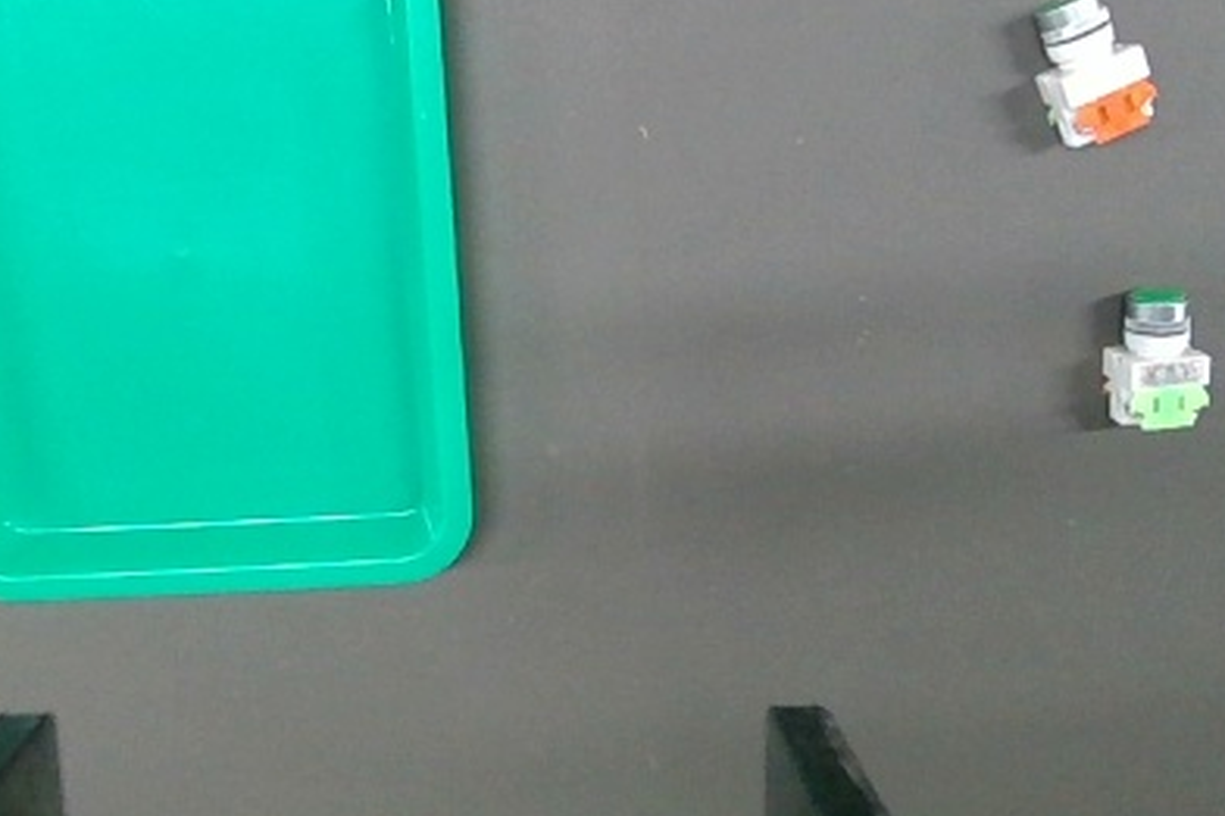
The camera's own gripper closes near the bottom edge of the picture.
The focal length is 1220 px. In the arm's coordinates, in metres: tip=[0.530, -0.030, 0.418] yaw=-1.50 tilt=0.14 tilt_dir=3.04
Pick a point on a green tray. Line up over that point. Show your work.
Green tray: pixel (148, 117)
Spot straight below the gripper: (492, 264)
Gap right in the picture: about -0.156 m
Gap up in the picture: about 0.072 m
Picture right, in the arm's axes = (cos(yaw), sin(yaw)) = (cos(-1.50), sin(-1.50)) = (0.071, -0.997)
Picture up, in the arm's axes = (-sin(yaw), cos(yaw)) = (0.997, 0.071)
Move = gap right * picture right + gap up * picture up = -0.156 * (0.071, -0.997) + 0.072 * (0.997, 0.071) = (0.061, 0.161) m
New position = tip + move = (0.530, -0.030) + (0.061, 0.161) = (0.591, 0.131) m
Length of the move = sqrt(0.061^2 + 0.161^2) = 0.172 m
Lined up before the move (within 0.02 m)? 0.172 >= 0.02, so no
